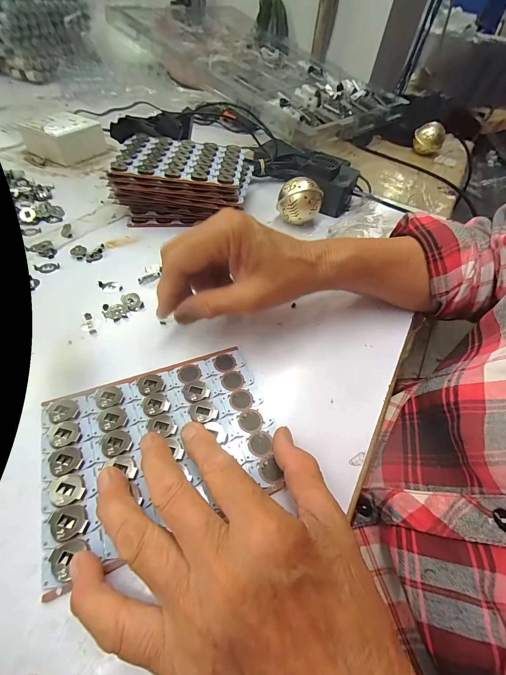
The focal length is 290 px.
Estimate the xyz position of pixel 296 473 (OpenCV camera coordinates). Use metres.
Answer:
(0.026, 0.081, 0.175)

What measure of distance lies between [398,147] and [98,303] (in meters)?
0.69

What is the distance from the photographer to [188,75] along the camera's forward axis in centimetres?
56.9

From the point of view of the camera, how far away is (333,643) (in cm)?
11.6

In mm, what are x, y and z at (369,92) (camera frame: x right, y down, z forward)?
(249, -524, 629)

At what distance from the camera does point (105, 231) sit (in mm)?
354

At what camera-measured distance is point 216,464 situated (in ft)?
0.53

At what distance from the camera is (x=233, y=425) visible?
0.21 meters

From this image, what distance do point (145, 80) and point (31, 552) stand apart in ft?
3.39

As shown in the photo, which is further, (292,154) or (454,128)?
(454,128)

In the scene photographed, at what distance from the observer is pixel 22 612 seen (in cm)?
14.5

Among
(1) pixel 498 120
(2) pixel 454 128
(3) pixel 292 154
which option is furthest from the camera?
(1) pixel 498 120

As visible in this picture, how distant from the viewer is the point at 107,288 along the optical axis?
0.29 meters

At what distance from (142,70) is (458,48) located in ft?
3.34

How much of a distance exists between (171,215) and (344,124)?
1.254 feet

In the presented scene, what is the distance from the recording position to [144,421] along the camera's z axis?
209 mm

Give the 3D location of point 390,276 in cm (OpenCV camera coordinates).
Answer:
(12.0, -5.3, 25.6)

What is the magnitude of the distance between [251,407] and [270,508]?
92 millimetres

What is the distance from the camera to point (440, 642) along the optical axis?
0.17 metres

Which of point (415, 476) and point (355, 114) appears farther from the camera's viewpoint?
point (355, 114)

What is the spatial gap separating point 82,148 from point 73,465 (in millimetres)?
484

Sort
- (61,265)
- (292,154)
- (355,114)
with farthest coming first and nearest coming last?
(355,114)
(292,154)
(61,265)
